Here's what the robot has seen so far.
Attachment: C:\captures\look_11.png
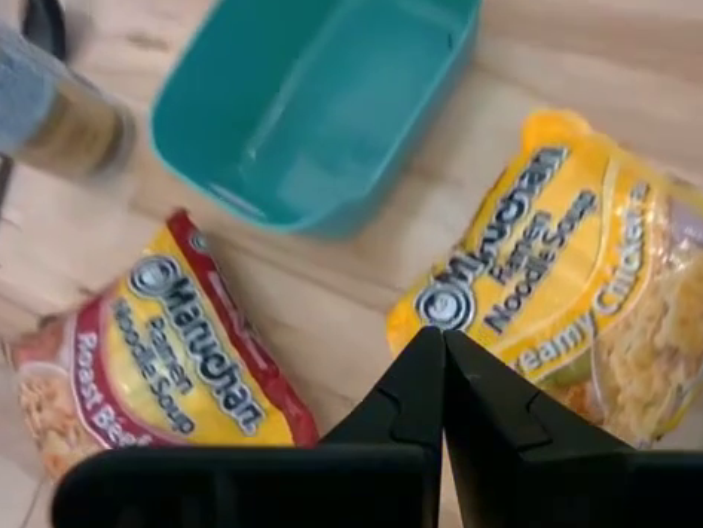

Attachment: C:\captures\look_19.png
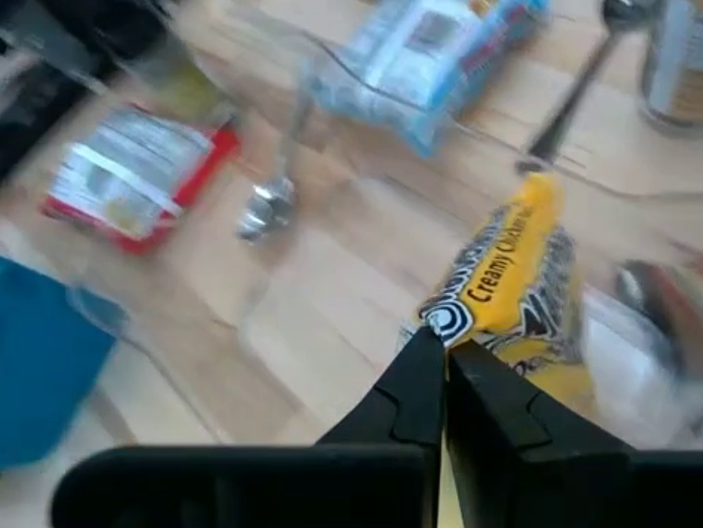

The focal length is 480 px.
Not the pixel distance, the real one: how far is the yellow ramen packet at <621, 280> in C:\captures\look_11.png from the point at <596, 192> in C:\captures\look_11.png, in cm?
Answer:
around 3.4 cm
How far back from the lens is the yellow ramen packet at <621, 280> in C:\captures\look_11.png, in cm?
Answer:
around 16.3 cm
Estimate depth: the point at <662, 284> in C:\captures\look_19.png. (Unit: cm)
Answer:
around 20.8 cm
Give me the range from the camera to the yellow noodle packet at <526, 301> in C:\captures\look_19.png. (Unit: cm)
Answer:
around 11.5 cm
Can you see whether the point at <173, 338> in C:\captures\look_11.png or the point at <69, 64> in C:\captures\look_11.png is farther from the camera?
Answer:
the point at <69, 64> in C:\captures\look_11.png
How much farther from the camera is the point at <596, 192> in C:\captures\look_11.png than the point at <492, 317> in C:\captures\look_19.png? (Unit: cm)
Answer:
6.6 cm
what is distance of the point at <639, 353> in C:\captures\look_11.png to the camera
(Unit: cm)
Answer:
around 15.8 cm
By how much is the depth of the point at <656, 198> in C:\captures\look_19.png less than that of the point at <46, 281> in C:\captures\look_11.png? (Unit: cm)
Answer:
5.8 cm
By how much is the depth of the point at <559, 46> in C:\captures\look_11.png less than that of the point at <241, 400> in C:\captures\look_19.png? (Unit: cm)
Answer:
7.5 cm
